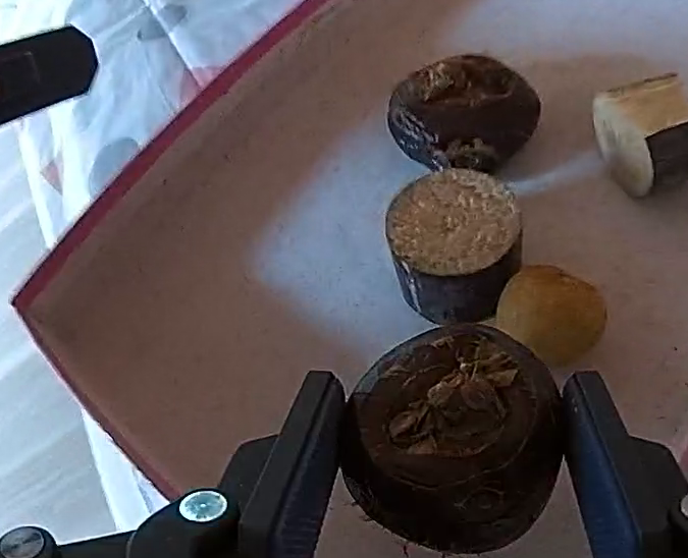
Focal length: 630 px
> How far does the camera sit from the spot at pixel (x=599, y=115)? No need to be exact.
Around 17 centimeters.
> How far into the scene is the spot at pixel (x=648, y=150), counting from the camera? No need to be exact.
The camera is 15 centimeters from the spot at pixel (x=648, y=150).
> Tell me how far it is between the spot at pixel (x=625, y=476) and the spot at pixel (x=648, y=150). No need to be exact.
Roughly 10 centimeters in a straight line.
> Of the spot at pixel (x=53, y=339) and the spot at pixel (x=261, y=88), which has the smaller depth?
Pretty sure it's the spot at pixel (x=53, y=339).
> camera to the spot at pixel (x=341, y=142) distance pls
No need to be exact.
About 22 centimeters.
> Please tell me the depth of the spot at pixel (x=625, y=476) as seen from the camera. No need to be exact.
It's 8 centimeters away.
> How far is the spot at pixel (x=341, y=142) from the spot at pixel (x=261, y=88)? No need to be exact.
I'd say 4 centimeters.
